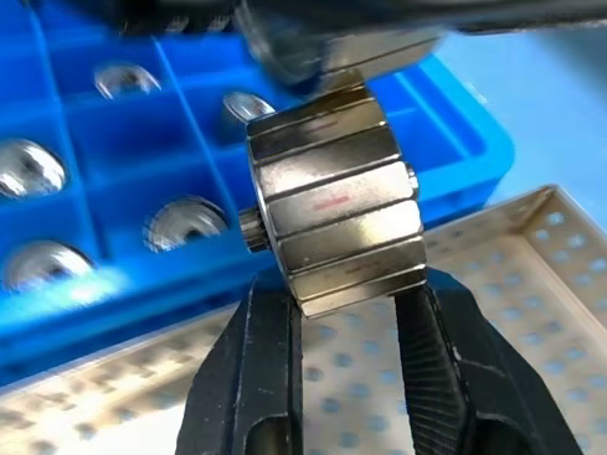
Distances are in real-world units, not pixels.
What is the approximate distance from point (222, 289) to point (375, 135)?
92mm

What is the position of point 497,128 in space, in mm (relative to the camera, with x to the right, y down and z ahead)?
(82, -42, 210)

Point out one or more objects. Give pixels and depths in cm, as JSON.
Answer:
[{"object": "ribbed metal roller", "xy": [335, 212], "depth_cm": 7.8}]

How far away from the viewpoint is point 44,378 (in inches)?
5.32

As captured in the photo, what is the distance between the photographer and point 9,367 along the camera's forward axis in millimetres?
140

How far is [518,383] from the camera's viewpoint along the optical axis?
0.215ft

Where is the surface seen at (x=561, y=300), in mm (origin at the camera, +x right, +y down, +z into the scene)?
(116, 33, 222)

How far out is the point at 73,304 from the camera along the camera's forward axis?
13.4cm

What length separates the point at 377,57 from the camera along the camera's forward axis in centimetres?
9.4

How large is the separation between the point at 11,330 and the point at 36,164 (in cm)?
9.2

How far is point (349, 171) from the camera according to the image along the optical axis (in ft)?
0.258

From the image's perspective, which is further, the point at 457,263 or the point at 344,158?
the point at 457,263

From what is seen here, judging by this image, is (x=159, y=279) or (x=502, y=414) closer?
(x=502, y=414)

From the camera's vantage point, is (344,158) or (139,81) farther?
(139,81)

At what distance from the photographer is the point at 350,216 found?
7.8 centimetres

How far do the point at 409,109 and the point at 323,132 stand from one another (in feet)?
0.533

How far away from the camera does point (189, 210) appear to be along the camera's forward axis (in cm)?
19.3
